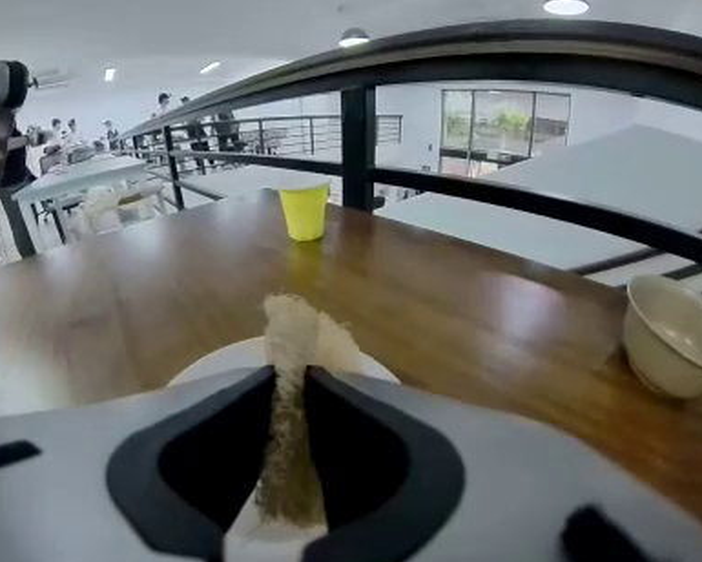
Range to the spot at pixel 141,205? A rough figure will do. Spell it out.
nine hundred ninety-four millimetres

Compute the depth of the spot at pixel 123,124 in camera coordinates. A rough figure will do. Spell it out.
three thousand three hundred twenty-two millimetres

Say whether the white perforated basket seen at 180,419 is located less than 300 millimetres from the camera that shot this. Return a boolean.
not in frame

